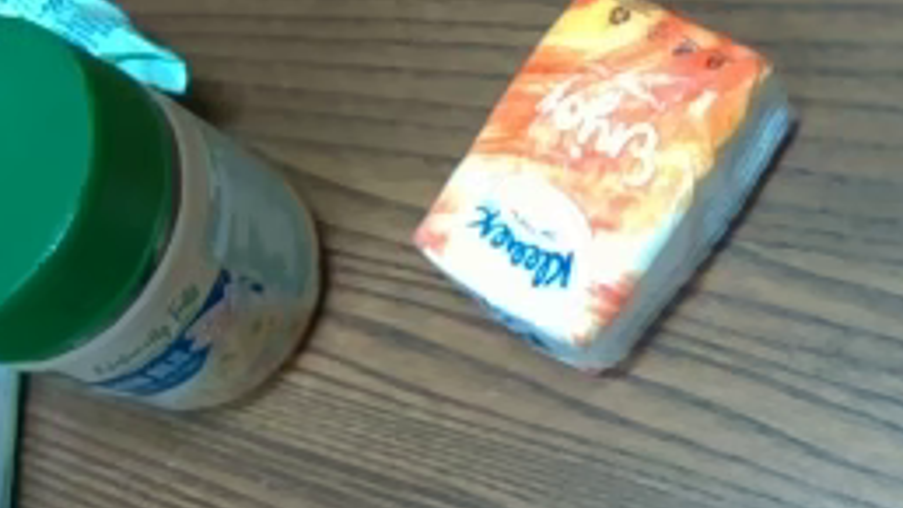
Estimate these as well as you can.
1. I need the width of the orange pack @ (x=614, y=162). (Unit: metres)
0.056 m.
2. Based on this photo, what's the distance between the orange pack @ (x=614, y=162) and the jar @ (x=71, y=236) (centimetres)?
10.6 cm.
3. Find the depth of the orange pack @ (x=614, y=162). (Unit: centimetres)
23.8 cm.
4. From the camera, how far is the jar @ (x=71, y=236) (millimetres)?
208 mm.
